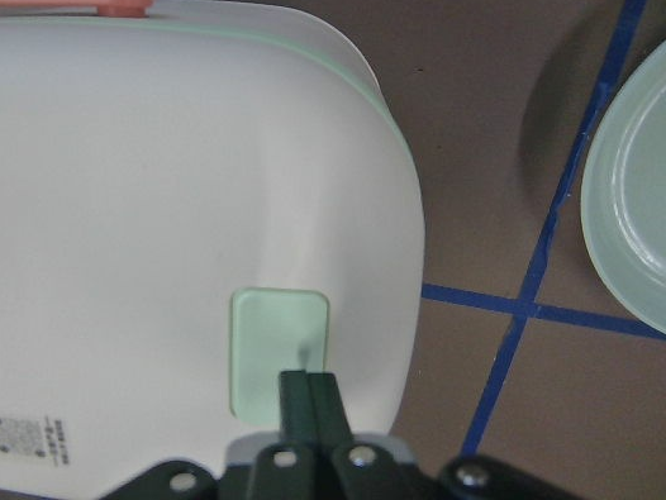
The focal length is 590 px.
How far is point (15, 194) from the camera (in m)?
0.151
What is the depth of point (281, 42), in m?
0.158
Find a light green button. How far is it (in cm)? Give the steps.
Location: (279, 332)
Edges: (231, 355), (323, 360)
Span in pixels = √((323 - 231)² + (360 - 355)²) = 92 px
Real span ≈ 2.5 cm
Depth = focal length × real span / span in pixels = 590 × 2.5 / 92 = 16.0 cm
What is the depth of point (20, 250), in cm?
15.7
